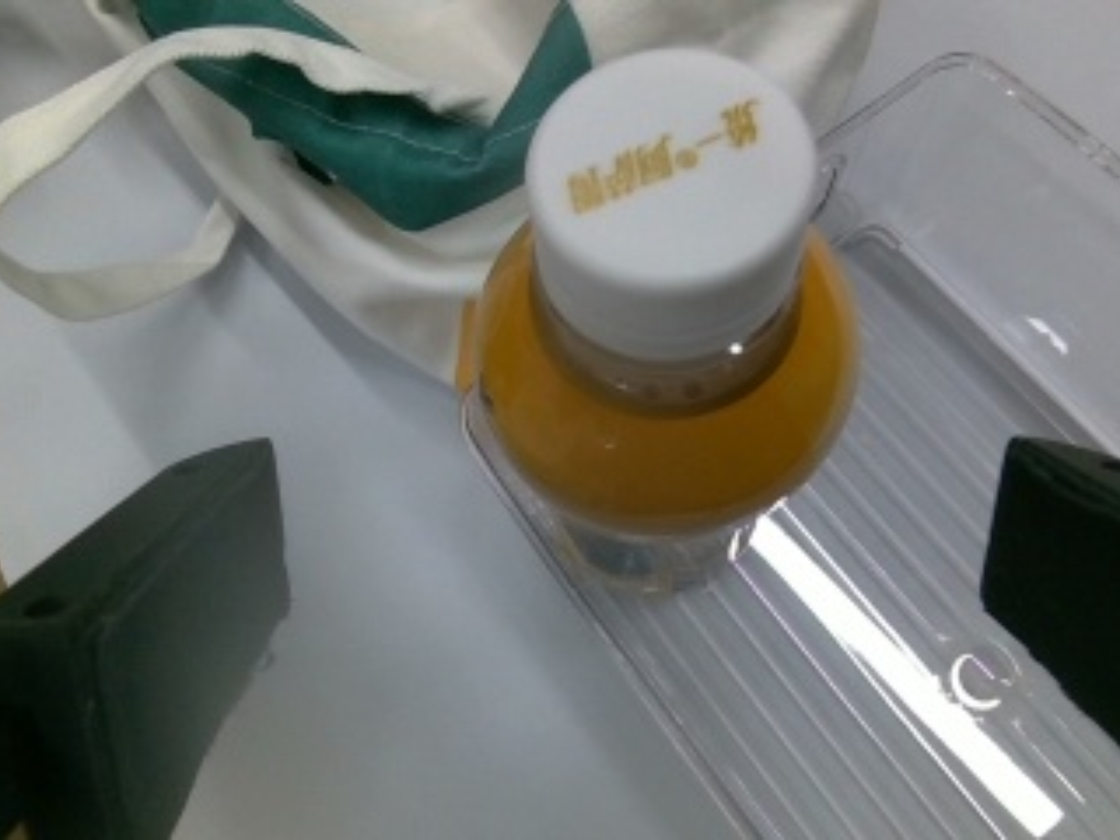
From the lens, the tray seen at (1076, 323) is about 0.237 m away.
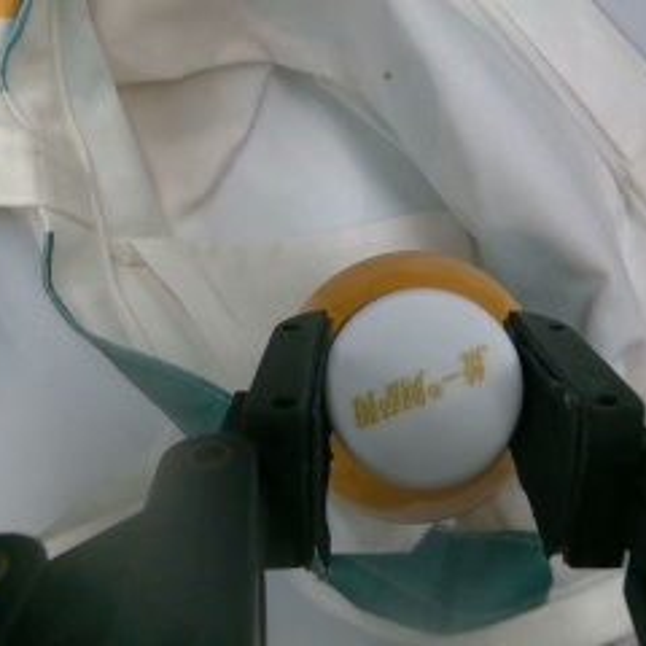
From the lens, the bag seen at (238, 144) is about 0.261 m away.
